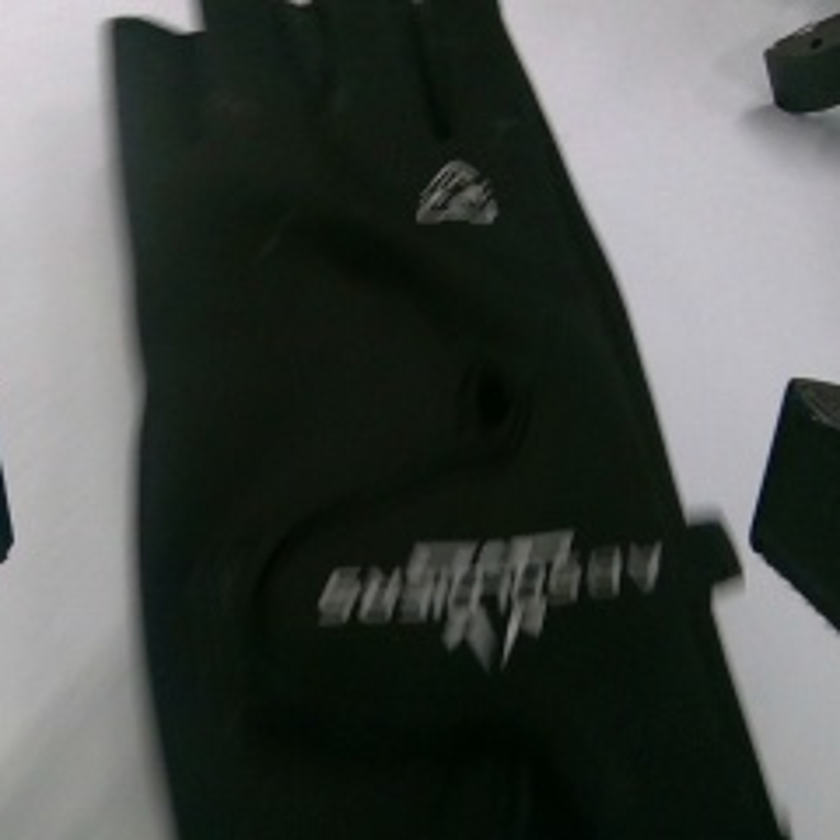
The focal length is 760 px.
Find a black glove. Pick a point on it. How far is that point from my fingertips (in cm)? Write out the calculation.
Where the fingertips would meet: at (400, 433), depth ≈ 11.2 cm
Black glove: at (414, 526), depth ≈ 13.9 cm
Forward = object depth − fingertip depth = 13.9 − 11.2 = 2.7 cm
Right of the fingertips ≈ 0.5 cm
Down from the fingertips ≈ 1.7 cm
Straight-line distance = √(forward² + right² + down²) = √(2.7² + 0.5² + 1.7²) = 3.2 cm
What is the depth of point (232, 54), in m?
0.191
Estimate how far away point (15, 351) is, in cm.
16.4
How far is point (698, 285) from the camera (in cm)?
18.9
